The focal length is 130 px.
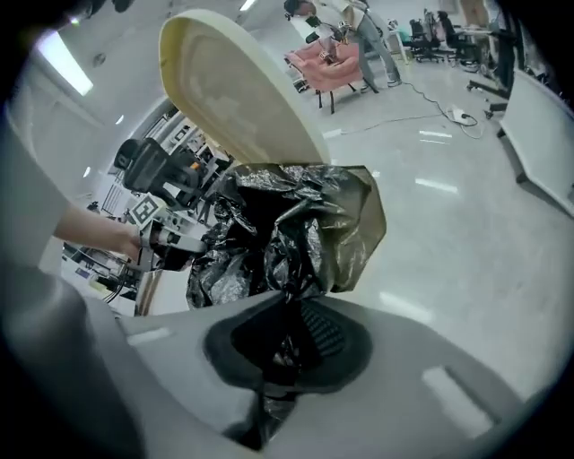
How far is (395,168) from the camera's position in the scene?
0.532m

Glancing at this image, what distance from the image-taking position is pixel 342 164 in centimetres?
74.3

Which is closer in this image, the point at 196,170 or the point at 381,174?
the point at 381,174

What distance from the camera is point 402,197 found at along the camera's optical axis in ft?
1.511

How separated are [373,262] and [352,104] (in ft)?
5.389

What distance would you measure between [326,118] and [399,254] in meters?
1.488

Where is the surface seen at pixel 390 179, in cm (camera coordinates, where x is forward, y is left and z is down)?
(52.3, -46.3, -20.8)

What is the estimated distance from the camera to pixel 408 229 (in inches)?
15.78

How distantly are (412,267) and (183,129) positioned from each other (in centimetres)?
349.0

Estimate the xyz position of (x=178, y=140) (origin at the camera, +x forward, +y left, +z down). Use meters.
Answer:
(1.895, 2.104, -1.610)

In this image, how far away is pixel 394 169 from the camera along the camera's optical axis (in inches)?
21.00

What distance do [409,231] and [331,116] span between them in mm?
1407

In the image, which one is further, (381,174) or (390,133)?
(390,133)

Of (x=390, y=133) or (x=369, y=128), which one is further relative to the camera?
(x=369, y=128)

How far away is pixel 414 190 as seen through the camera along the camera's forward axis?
43.8cm

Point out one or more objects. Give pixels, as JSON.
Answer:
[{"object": "white table", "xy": [538, 135]}, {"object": "bag", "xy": [292, 232]}]

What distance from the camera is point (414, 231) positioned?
1.257 ft

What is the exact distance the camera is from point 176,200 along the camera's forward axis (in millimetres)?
1053
